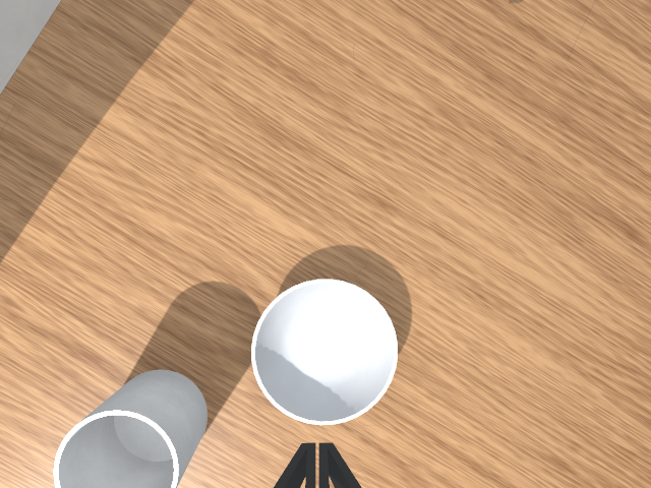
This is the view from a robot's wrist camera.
(1) How far does the camera sit from the mug @ (133, 441) in cm? Number only.
Solution: 35.2
(2) I'm wondering how far the bowl @ (324, 352) is from the mug @ (133, 441). (Unit: cm) Number only.
Solution: 16.4
(3) What depth does the camera see the surface at (56, 303) at in cm? Number only.
Solution: 35.2
(4) Find the distance between the bowl @ (324, 352) and the camera. (Unit: cm) Number only.
Solution: 35.9
(5) Under 69 cm from the camera, the surface at (168, 26)?
Solution: yes
(6) What's the camera depth reading for the surface at (249, 393) in cm? Number only.
Solution: 36.1
(7) depth from camera for the surface at (598, 350)
(Unit: cm) Number only.
Solution: 37.5
